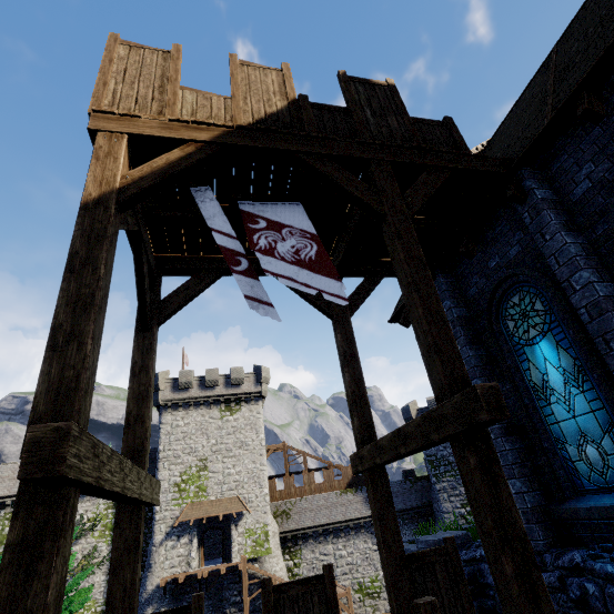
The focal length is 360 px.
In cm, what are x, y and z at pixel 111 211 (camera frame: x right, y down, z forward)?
(-220, -108, 413)

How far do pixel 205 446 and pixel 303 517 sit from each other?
457 inches

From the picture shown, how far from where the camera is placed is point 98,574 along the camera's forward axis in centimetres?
3049

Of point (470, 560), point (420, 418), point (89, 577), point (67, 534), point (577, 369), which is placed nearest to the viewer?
point (67, 534)

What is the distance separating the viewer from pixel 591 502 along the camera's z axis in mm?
5322

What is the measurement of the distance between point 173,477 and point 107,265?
3420 centimetres

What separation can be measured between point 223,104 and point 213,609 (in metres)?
36.2

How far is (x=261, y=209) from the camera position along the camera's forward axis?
19.6 ft

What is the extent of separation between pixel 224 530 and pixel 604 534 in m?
33.4

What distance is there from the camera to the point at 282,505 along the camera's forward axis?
34.6 meters

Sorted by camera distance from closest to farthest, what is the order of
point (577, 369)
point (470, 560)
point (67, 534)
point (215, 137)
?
point (67, 534) < point (215, 137) < point (577, 369) < point (470, 560)

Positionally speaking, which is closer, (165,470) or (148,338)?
(148,338)

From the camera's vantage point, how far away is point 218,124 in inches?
205

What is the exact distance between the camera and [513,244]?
270 inches

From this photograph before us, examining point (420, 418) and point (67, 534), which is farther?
point (420, 418)

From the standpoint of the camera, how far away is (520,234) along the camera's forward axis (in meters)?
6.71

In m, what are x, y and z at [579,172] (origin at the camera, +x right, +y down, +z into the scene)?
(4.39, -2.16, 5.56)

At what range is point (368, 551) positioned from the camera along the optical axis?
3269 centimetres

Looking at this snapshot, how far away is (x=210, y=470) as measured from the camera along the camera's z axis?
33.3 meters

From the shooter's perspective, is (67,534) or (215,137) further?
(215,137)

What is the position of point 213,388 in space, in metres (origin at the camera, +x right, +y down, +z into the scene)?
(-9.50, 8.32, 36.82)

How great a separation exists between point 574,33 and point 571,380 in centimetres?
654

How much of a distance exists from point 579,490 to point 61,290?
7.90 m
